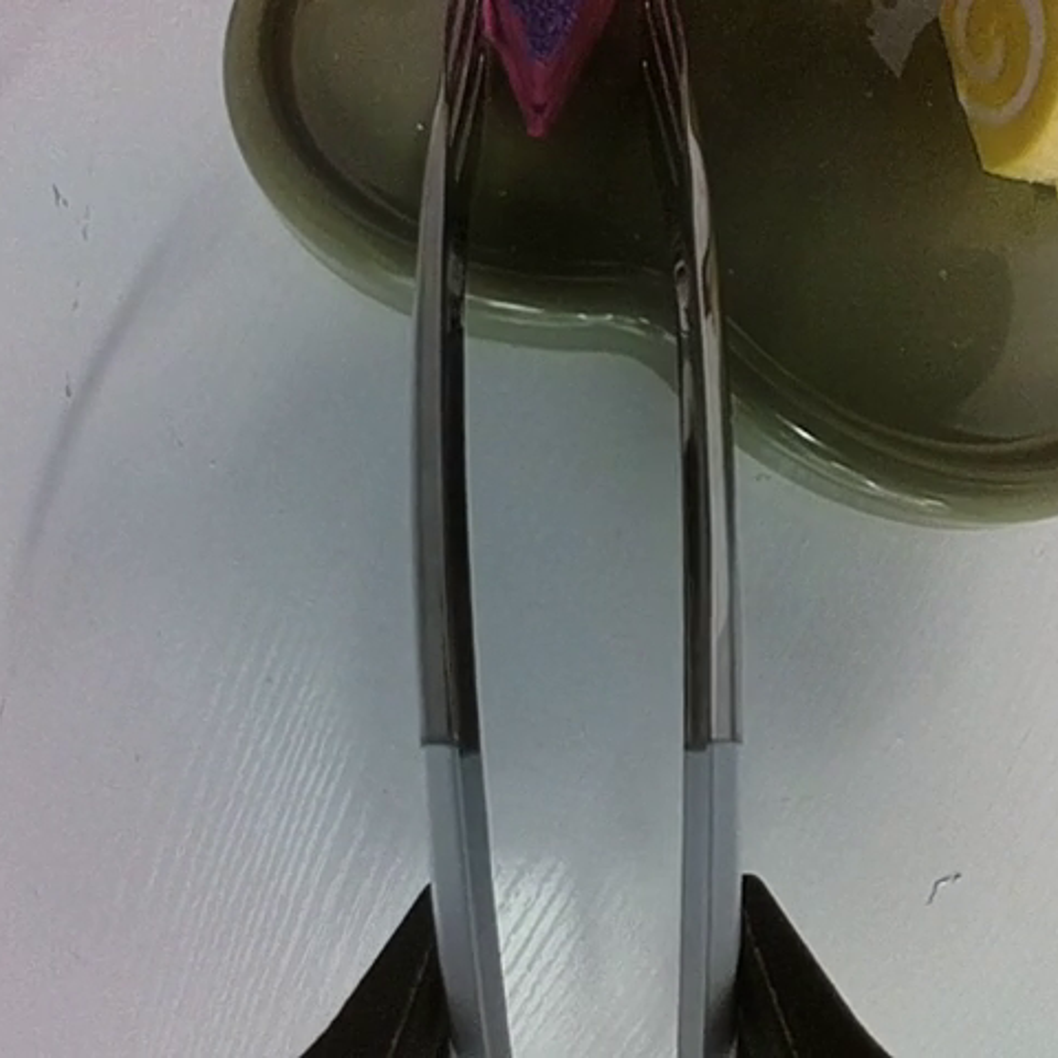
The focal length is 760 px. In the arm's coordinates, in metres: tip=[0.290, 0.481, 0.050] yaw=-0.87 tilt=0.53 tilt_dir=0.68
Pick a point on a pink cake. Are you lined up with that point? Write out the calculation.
Pink cake: pixel (538, 45)
Going straight down, the gripper lands at: (592, 811)
Error right in the image: about -0.007 m
Error up in the image: about 0.139 m
Image right, in the arm's axes = (cos(yaw), sin(yaw)) = (cos(-0.87), sin(-0.87)) = (0.645, -0.764)
Image up, in the arm's axes = (-sin(yaw), cos(yaw)) = (0.764, 0.645)
Move = error right * image right + error up * image up = -0.007 * (0.645, -0.764) + 0.139 * (0.764, 0.645) = (0.102, 0.095) m
New position = tip + move = (0.290, 0.481) + (0.102, 0.095) = (0.392, 0.576) m
Length of the move = sqrt(0.102^2 + 0.095^2) = 0.139 m
Lined up (within 0.02 m)? 0.139 >= 0.02, so no
